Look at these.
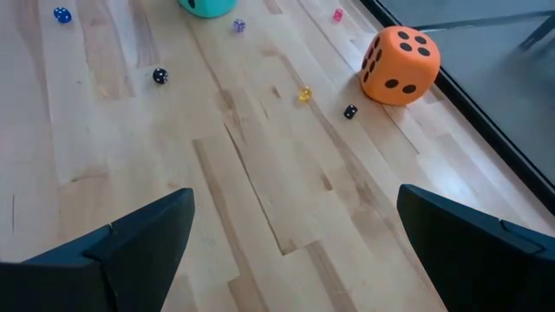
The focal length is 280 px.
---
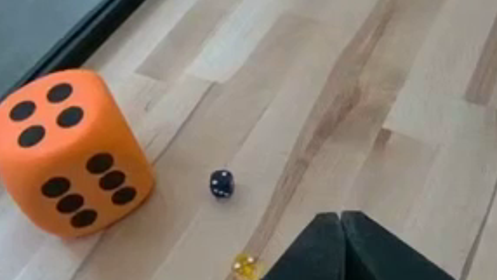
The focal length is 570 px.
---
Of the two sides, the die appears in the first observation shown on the right.
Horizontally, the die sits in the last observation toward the left.
